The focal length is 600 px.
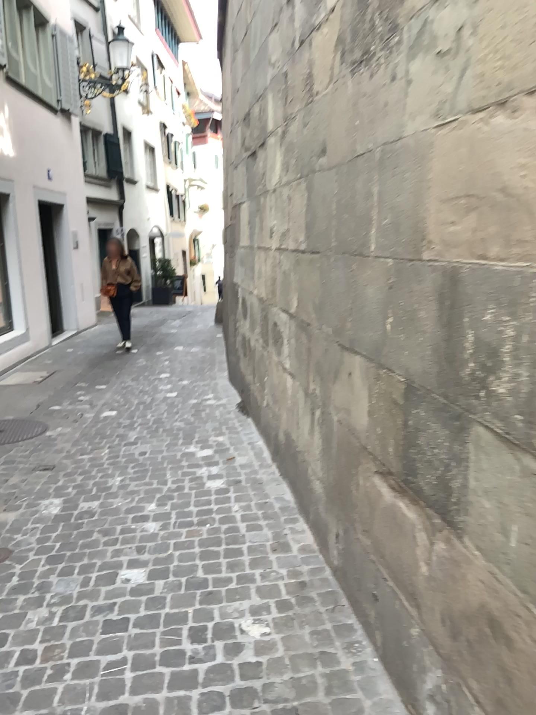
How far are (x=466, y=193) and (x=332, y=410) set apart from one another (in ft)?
4.48

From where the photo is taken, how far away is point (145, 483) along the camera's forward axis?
11.9ft

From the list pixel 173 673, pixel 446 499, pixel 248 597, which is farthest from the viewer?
pixel 248 597

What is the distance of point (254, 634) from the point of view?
2223mm

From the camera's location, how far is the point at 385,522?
202 cm

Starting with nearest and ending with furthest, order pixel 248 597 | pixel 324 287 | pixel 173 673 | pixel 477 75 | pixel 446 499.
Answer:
pixel 477 75, pixel 446 499, pixel 173 673, pixel 248 597, pixel 324 287

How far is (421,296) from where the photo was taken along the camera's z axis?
1.69m

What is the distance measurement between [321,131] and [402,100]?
2.74 feet

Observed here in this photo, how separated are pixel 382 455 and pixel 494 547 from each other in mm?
709

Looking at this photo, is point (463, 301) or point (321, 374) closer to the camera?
point (463, 301)

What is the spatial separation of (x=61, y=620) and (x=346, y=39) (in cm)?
252

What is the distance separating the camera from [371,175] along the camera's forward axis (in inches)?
81.2

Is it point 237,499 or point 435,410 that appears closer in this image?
point 435,410

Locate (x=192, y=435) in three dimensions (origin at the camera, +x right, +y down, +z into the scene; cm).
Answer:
(-56, 64, 448)

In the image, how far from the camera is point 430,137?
1.61 meters

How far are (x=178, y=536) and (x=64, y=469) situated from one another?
135cm

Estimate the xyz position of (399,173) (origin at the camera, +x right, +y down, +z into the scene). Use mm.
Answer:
(404, -538, 1821)

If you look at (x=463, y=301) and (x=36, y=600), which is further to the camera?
(x=36, y=600)

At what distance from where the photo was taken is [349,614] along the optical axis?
2.27 m

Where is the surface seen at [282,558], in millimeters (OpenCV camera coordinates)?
(69, 951, 2719)

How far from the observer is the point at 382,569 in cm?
206

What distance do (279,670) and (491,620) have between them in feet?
2.98

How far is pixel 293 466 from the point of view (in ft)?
11.1
